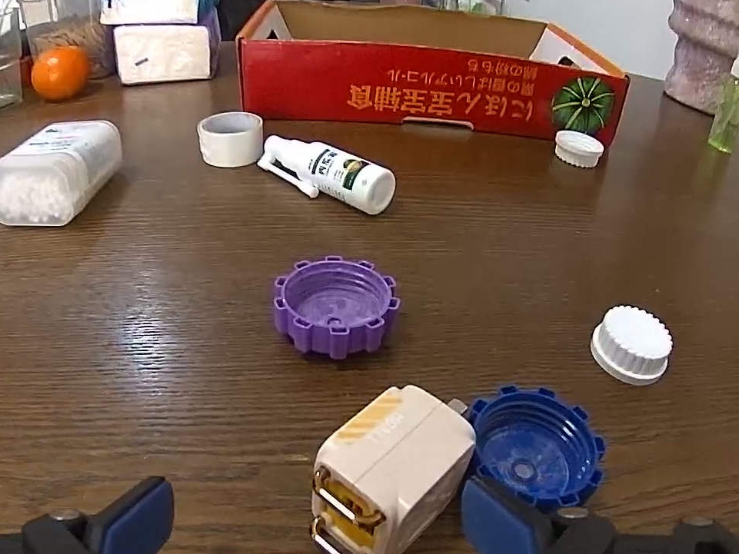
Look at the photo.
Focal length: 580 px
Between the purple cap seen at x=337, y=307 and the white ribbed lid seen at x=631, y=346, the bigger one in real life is the purple cap.
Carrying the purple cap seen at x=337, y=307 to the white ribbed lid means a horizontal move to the right in the frame.
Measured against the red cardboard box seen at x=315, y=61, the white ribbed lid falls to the right in the image.
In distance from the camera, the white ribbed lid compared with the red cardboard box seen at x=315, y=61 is closer.
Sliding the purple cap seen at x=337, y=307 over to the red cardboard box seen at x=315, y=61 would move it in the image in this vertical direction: up.
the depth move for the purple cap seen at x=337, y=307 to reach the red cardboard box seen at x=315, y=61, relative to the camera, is farther
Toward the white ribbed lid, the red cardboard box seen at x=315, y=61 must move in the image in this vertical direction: down.
